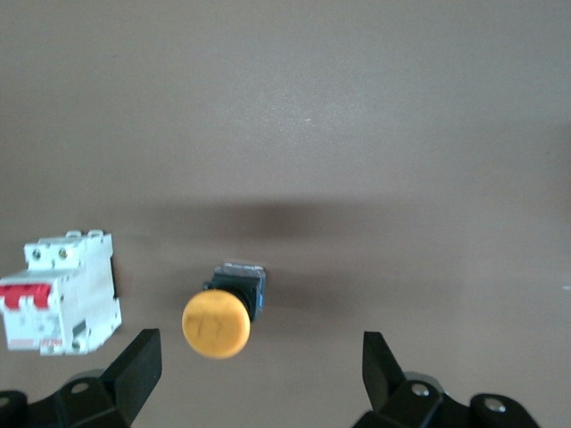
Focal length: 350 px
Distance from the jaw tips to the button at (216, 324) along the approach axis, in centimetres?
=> 2.7 centimetres
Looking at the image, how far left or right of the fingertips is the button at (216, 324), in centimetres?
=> 2.9 centimetres left
